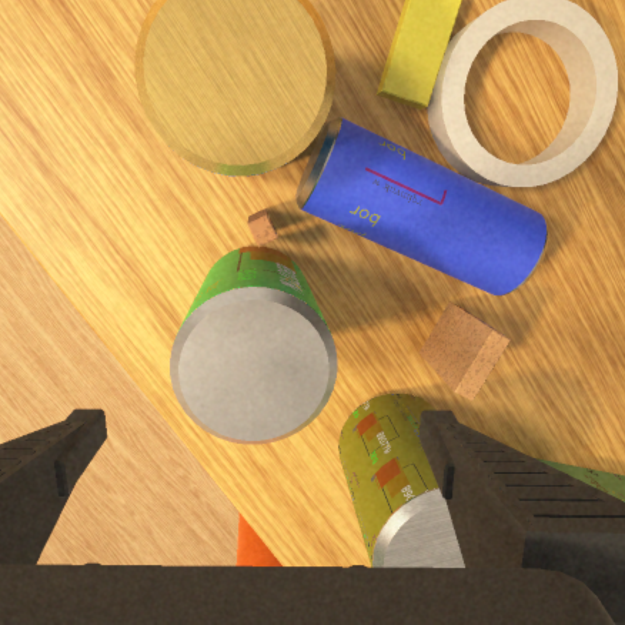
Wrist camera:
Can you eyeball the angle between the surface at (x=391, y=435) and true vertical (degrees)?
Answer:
0°
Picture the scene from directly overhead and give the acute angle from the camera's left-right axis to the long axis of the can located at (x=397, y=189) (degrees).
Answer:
24°
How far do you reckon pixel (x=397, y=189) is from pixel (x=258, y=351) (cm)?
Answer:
11.5 cm
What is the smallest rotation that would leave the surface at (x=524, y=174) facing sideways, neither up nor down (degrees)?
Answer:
90°
